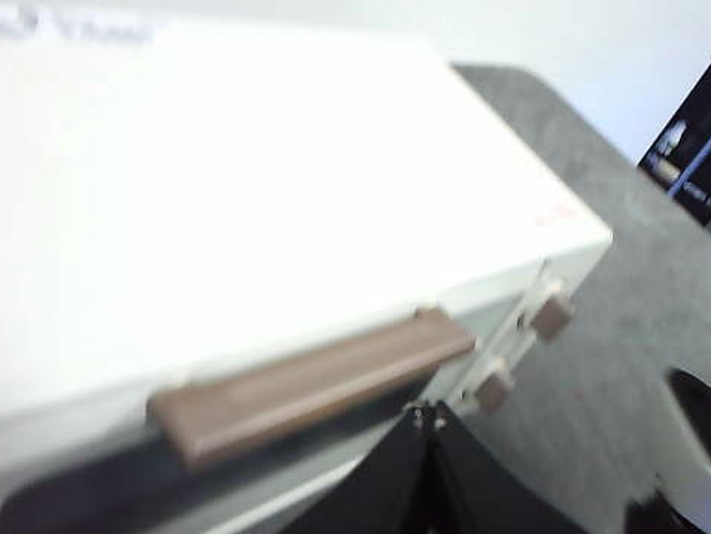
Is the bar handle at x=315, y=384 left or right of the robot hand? left
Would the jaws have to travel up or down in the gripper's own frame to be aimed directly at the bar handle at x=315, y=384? down
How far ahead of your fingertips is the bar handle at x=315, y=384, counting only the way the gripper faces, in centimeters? 11.6
